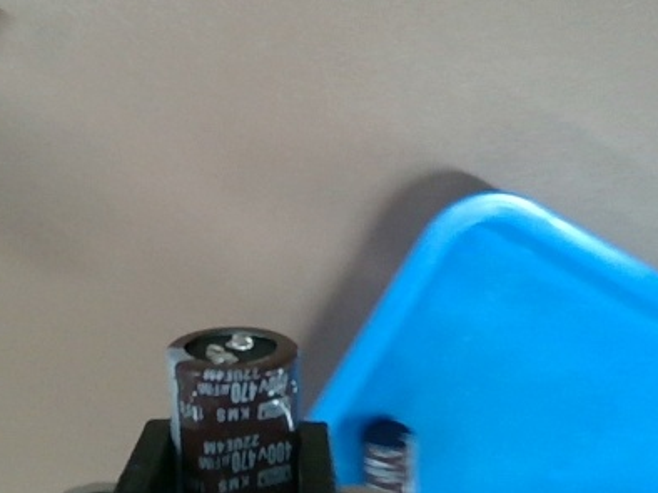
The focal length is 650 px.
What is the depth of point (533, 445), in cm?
37.4
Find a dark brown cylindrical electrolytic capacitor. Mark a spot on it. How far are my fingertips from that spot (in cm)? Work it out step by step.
Where the fingertips would meet: at (235, 481), depth ≈ 16.4 cm
Dark brown cylindrical electrolytic capacitor: at (234, 416), depth ≈ 13.4 cm
Forward = object depth − fingertip depth = 13.4 − 16.4 = -3.0 cm
Right of the fingertips ≈ 0.2 cm
Down from the fingertips ≈ -2.5 cm
Total distance = √(forward² + right² + down²) = √((-3.0)² + 0.2² + (-2.5)²) = 3.9 cm
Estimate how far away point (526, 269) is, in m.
0.34
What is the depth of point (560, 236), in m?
0.30
